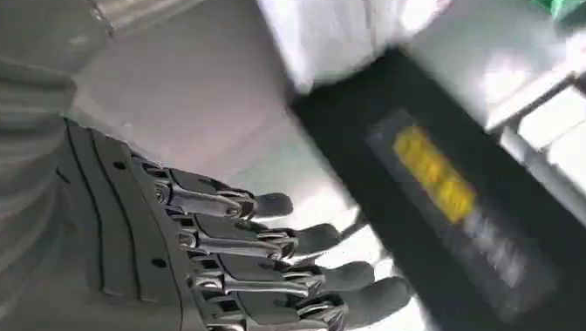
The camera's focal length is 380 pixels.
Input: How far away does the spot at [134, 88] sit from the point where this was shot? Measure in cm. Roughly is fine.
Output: Maybe 31cm.
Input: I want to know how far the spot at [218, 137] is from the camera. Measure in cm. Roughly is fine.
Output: Approximately 40cm.
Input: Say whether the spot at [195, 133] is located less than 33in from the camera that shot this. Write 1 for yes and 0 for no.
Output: 1
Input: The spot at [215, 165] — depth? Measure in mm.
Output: I'd estimate 427mm.
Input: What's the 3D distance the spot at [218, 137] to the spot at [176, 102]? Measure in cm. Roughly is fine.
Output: I get 7cm.
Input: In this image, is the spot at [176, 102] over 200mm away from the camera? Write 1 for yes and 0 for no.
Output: 1
